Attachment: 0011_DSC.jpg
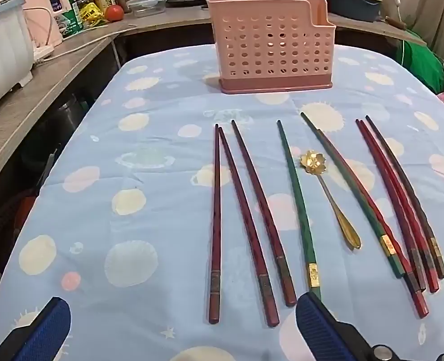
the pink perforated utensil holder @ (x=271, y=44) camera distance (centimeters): 36.2
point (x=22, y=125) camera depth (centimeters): 28.8
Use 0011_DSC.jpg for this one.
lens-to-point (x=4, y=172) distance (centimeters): 57.4
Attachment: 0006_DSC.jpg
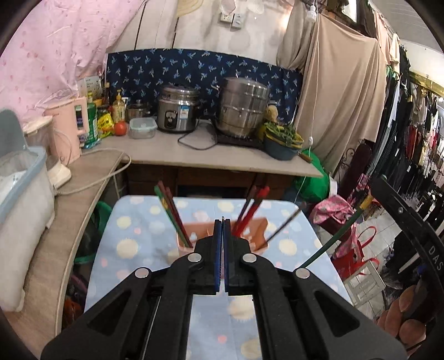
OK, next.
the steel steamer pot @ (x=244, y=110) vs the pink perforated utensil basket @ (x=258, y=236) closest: pink perforated utensil basket
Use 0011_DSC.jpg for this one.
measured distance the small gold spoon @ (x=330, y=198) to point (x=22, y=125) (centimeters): 37.5
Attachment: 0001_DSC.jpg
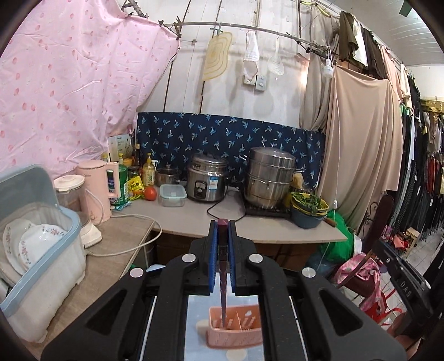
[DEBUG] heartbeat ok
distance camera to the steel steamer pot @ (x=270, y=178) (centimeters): 87.8
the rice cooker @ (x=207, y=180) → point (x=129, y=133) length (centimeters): 71.5
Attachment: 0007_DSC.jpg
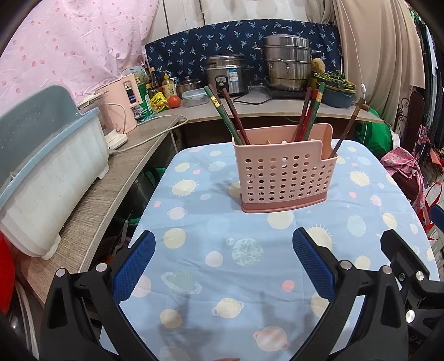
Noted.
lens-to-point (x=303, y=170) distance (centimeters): 26.3
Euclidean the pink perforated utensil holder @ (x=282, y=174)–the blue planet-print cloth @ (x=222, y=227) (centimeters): 14.5
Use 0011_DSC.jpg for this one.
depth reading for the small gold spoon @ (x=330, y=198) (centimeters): 25.0
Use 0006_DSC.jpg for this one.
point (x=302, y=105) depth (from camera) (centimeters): 108.0
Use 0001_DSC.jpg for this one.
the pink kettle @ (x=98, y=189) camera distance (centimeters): 54.4
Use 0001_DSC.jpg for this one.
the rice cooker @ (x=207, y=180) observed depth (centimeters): 95.3
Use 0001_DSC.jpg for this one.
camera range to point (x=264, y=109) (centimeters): 122.9
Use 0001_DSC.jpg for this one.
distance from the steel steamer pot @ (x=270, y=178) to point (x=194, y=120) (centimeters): 65.6
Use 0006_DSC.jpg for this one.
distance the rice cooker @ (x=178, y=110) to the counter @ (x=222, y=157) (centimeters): 36.3
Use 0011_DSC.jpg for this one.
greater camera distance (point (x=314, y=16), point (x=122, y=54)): point (x=122, y=54)
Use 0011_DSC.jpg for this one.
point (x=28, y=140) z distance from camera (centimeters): 59.7
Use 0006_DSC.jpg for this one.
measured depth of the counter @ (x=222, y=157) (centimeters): 79.2
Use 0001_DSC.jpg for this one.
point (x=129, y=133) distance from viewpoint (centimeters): 109.2
